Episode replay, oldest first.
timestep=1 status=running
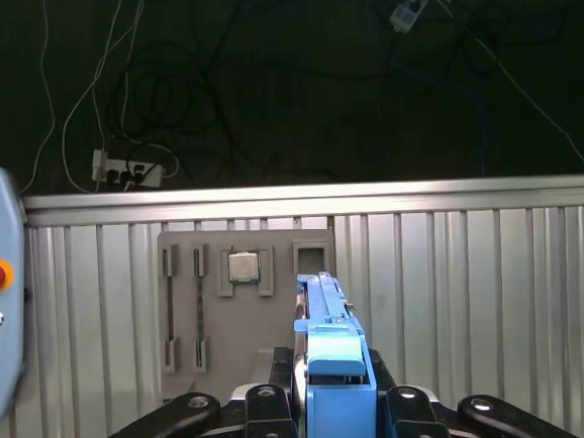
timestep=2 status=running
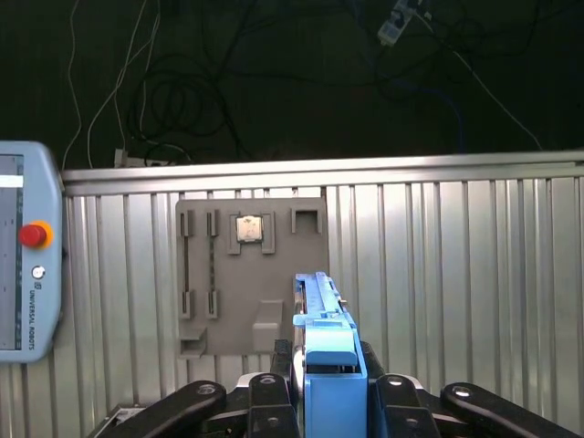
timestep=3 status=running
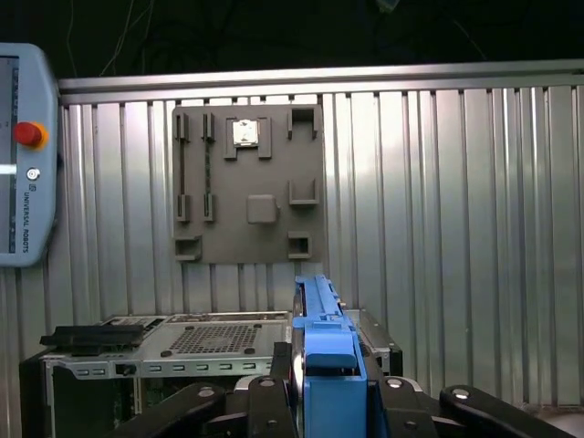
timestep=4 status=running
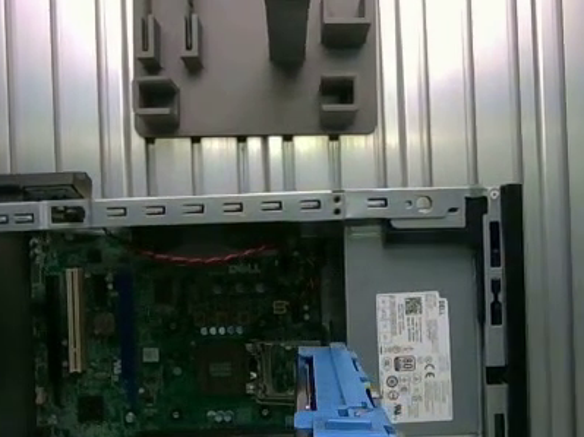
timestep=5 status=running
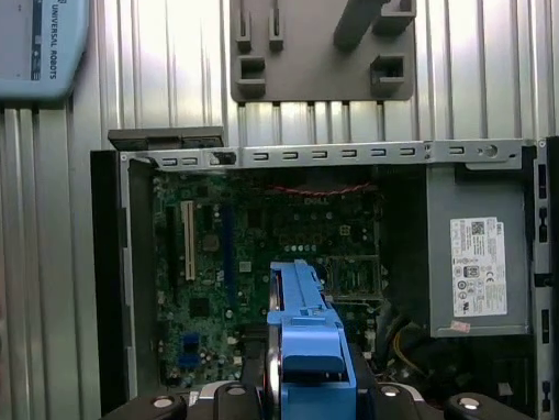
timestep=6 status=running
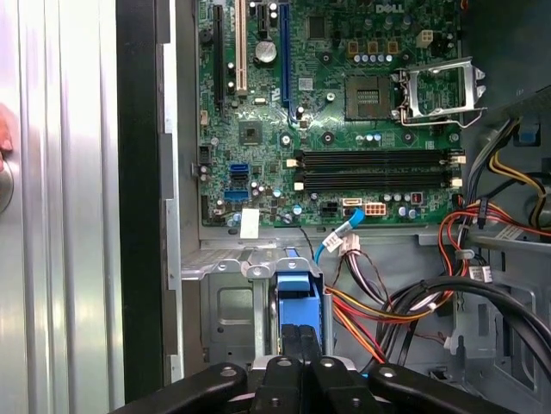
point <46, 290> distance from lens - 33.6 cm.
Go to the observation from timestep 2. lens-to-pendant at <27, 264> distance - 47.4 cm.
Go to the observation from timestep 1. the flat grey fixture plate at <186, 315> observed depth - 47.3 cm.
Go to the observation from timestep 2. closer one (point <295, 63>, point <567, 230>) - Point <567, 230>.
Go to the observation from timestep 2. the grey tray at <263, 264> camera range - 50.2 cm.
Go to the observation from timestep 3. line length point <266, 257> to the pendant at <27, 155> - 34.4 cm.
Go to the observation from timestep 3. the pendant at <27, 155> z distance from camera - 47.2 cm.
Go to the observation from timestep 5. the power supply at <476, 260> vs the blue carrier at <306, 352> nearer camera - The blue carrier.
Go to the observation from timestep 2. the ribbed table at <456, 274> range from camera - 51.1 cm.
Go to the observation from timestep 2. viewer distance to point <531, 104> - 135.4 cm.
